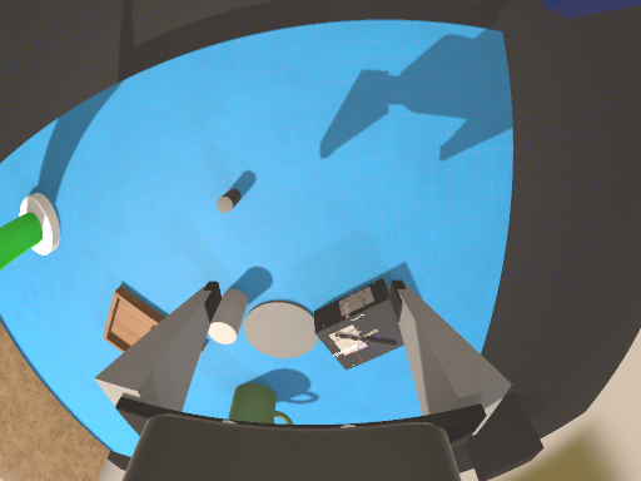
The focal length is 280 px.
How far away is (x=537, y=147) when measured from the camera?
41.64 inches

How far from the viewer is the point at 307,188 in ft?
0.852

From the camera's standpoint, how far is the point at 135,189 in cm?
25.2

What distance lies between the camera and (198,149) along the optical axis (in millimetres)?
241

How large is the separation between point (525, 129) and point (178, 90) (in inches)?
57.40

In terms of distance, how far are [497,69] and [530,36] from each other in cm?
134.7

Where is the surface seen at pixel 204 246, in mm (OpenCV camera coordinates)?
(-125, 6, 281)

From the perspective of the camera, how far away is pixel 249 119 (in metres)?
0.232

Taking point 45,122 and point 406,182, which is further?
point 45,122

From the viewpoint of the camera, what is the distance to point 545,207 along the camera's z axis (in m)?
1.187

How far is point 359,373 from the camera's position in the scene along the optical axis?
0.365 m

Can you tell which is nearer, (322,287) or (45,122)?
(322,287)

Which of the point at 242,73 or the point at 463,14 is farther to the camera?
the point at 463,14

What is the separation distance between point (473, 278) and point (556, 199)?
1472mm

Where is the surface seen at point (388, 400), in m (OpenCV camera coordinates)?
(0.113, 0.265, 0.398)

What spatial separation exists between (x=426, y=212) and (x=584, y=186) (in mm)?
1767

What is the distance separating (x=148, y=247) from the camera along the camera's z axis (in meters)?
0.280
